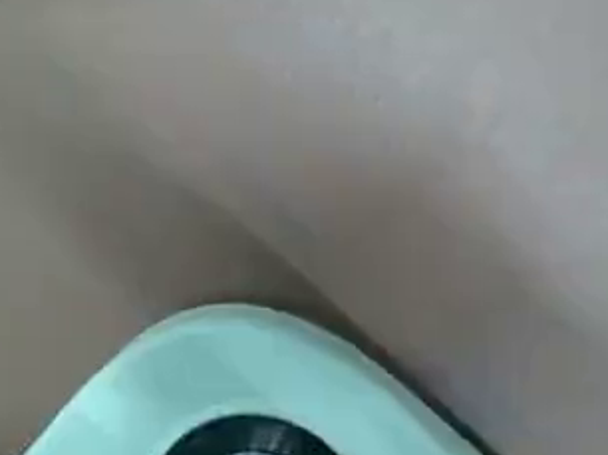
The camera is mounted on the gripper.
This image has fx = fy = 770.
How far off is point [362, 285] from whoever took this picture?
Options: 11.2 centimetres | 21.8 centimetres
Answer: 21.8 centimetres
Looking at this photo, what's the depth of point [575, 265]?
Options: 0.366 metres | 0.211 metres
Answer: 0.211 metres
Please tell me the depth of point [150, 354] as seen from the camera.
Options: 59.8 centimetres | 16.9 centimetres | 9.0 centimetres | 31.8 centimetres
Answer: 16.9 centimetres
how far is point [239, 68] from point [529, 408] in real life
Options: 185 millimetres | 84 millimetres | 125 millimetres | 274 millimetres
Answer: 125 millimetres
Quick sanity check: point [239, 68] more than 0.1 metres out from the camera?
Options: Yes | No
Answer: Yes
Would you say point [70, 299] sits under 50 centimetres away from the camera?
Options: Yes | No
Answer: Yes
